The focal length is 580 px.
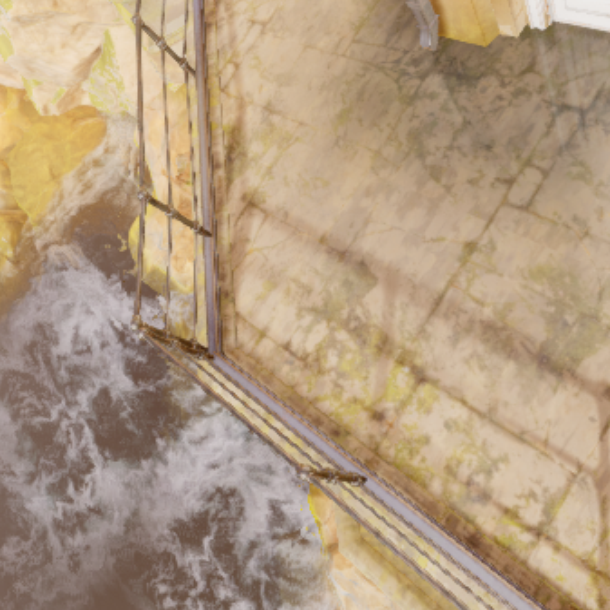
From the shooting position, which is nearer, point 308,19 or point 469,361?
point 469,361

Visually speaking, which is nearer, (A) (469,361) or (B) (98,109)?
(A) (469,361)

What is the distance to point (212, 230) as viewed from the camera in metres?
6.05

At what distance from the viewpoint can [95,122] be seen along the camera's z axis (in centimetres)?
2230

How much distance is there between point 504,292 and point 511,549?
72.9 inches

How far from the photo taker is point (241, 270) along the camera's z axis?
5.81 m

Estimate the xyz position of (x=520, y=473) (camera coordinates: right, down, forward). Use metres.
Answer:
(1.52, 1.18, 3.93)

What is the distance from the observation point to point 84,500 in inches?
711

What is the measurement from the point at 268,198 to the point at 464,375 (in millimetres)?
2764

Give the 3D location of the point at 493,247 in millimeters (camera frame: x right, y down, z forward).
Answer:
(1525, -463, 4552)

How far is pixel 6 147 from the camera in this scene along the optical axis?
2233 cm

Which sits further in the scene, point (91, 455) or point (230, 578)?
point (91, 455)

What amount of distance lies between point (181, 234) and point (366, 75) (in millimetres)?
12246

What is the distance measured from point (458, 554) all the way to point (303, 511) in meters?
11.0

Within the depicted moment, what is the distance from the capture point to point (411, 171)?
17.0ft

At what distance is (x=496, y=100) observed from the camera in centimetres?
495

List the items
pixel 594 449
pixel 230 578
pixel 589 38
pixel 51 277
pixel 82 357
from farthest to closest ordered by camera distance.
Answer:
pixel 51 277
pixel 82 357
pixel 230 578
pixel 589 38
pixel 594 449

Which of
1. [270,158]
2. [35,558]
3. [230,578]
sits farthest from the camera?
[35,558]

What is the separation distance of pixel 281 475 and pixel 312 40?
37.0 ft

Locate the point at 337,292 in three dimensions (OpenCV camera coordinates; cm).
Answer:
(31, -11, 516)

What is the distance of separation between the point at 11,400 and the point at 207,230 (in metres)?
18.4

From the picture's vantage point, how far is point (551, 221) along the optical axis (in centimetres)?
437

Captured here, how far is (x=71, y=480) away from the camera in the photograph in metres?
18.6
